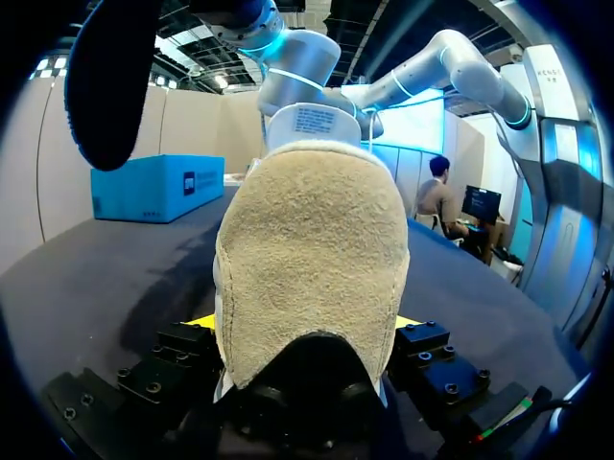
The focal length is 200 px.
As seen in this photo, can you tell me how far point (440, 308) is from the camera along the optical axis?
0.569 feet

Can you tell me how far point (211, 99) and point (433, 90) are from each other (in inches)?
103.72

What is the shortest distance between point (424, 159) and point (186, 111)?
2.829m

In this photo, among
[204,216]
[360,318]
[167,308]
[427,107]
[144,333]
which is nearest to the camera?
[360,318]

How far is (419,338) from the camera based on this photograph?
0.061m

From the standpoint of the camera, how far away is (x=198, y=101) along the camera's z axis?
6.384ft

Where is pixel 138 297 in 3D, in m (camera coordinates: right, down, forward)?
(-0.162, 0.061, 0.141)

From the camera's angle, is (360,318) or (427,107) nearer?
(360,318)

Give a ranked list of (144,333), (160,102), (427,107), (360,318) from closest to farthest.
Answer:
(360,318) < (144,333) < (427,107) < (160,102)

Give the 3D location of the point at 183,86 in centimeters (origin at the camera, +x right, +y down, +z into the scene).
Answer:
(-309.3, -378.2, 342.8)

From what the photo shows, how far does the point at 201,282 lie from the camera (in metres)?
0.189

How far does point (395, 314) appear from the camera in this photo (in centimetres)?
6.0

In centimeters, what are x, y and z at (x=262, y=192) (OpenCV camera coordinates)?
(-1.2, -1.2, 5.7)

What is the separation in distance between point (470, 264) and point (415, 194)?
1.860 meters

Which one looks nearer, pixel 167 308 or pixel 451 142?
pixel 167 308

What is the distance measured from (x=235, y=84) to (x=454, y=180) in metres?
5.314

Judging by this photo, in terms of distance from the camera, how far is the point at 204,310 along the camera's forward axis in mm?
152

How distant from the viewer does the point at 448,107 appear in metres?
1.963

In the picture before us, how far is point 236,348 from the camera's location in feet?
0.181

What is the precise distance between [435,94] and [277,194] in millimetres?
2090

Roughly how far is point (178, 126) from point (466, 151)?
3.653 meters

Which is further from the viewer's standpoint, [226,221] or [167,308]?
[167,308]

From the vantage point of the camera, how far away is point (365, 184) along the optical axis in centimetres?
5.7
